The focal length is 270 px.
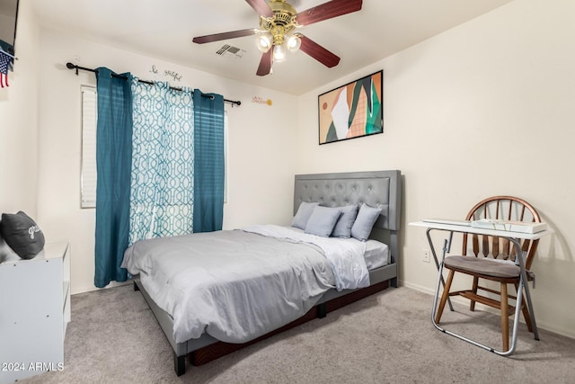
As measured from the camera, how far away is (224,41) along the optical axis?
9.24 feet

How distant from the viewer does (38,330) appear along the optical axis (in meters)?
1.50

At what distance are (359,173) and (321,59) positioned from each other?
142 centimetres

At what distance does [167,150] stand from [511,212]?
343cm

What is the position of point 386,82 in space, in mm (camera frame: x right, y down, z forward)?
(1153, -1273, 3174)

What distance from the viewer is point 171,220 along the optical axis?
322 cm

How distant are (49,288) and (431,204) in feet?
10.2

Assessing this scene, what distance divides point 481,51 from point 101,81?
361 cm

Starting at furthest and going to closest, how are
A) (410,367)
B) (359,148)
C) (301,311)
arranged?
1. (359,148)
2. (301,311)
3. (410,367)

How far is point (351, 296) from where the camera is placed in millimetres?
2537

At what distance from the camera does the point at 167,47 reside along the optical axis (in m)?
2.94

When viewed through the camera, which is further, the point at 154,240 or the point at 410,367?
the point at 154,240

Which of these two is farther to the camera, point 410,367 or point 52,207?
point 52,207

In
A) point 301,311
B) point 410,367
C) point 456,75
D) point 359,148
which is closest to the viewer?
point 410,367

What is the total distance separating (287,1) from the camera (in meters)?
2.19

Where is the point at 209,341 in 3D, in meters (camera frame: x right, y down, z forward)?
(-0.46, 0.89, 1.63)

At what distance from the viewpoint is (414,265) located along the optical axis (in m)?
2.94

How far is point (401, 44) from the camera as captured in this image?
2891mm

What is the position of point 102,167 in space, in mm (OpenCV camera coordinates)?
(-1856, -244, 2746)

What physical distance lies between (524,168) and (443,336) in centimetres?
147

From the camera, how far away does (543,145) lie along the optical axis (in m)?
2.11

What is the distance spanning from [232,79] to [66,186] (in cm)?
232
